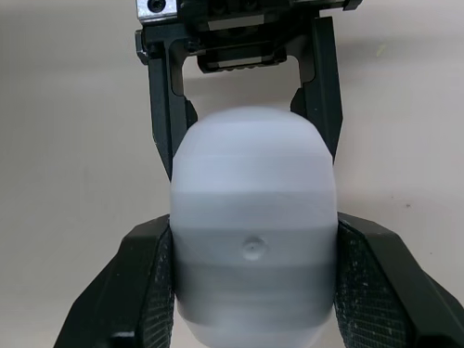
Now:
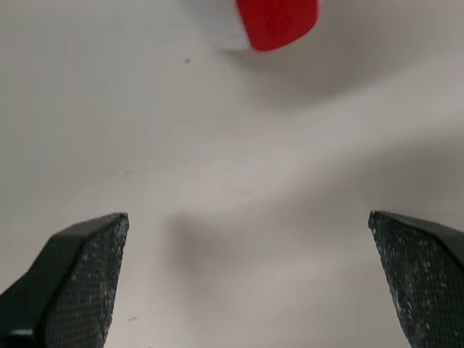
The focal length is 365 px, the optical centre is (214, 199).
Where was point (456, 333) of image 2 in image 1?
on the gripper
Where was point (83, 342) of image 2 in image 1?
on the gripper
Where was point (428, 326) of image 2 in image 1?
on the gripper
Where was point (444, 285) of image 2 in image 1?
on the gripper
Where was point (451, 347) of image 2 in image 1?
on the gripper
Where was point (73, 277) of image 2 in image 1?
on the gripper
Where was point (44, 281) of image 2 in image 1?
on the gripper
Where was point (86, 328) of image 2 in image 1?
on the gripper
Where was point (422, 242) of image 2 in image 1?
on the gripper
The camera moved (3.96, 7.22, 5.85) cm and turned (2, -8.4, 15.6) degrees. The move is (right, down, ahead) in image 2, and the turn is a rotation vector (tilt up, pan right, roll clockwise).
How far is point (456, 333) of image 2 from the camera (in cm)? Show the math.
Same point in image 1: it moves with the camera, so can't triangulate
Estimated depth ≈ 6.6 cm
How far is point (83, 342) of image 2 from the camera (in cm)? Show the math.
Same point in image 1: it moves with the camera, so can't triangulate
Estimated depth ≈ 7.0 cm
